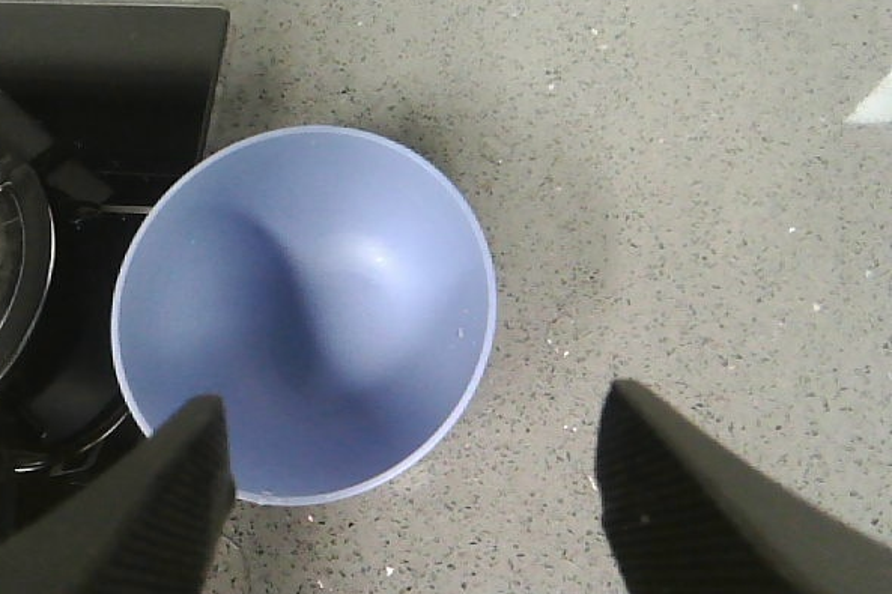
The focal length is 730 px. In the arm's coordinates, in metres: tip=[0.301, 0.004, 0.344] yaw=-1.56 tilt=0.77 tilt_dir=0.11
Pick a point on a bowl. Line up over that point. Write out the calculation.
Bowl: at (304, 310)
Spot straight below the gripper: (474, 511)
Offset right in the picture ~ -0.073 m
Offset up in the picture ~ 0.090 m
Picture right, in the arm's axes = (cos(yaw), sin(yaw)) = (cos(-1.56), sin(-1.56)) = (0.011, -1.000)
Picture up, in the arm's axes = (-sin(yaw), cos(yaw)) = (1.000, 0.011)
Move = offset right * picture right + offset up * picture up = -0.073 * (0.011, -1.000) + 0.090 * (1.000, 0.011) = (0.089, 0.074) m
New position = tip + move = (0.301, 0.004) + (0.089, 0.074) = (0.390, 0.078) m
Length of the move = sqrt(0.089**2 + 0.074**2) = 0.116 m
Already lined up (within 0.02 m)? 0.116 >= 0.02, so no
